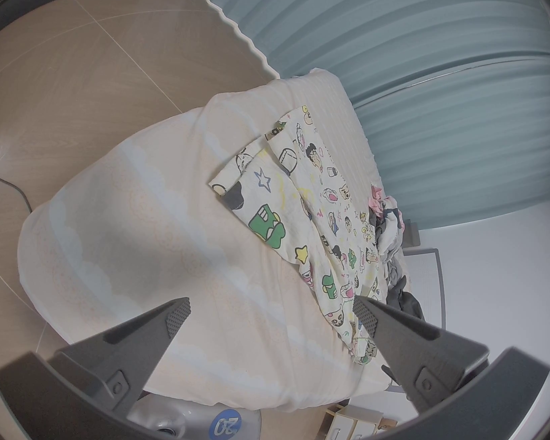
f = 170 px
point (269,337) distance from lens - 17 centimeters.
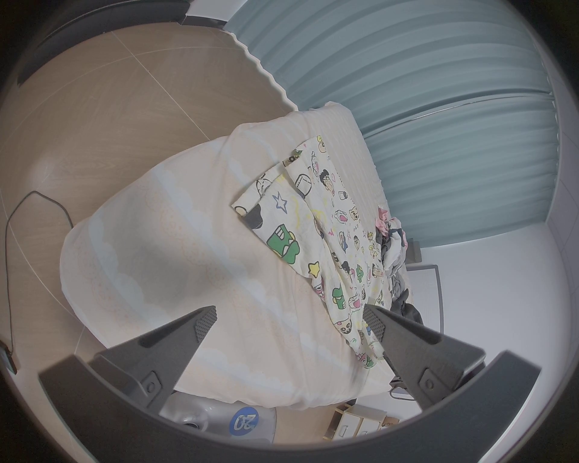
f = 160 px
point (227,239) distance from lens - 14 centimeters.
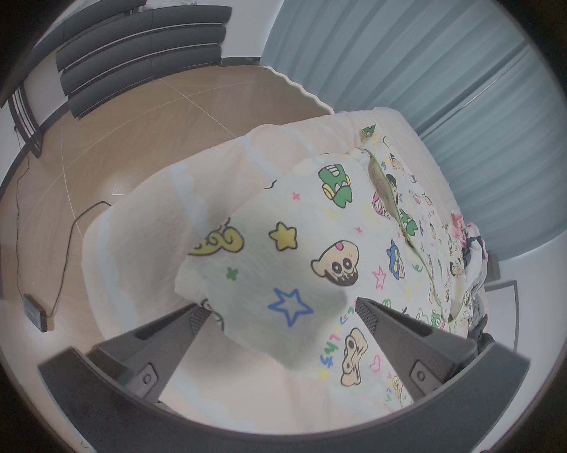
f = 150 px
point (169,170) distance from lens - 12 centimeters.
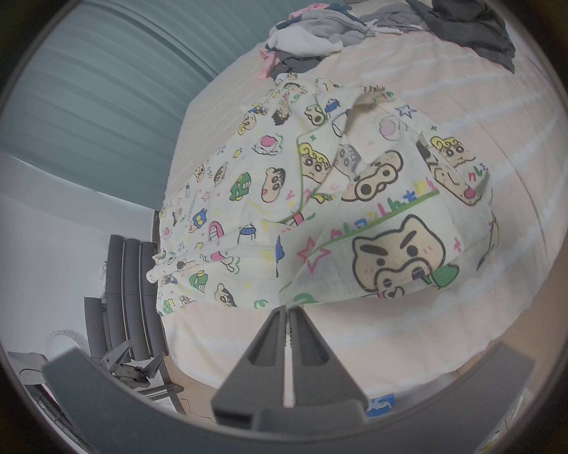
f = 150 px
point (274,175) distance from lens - 20 centimeters.
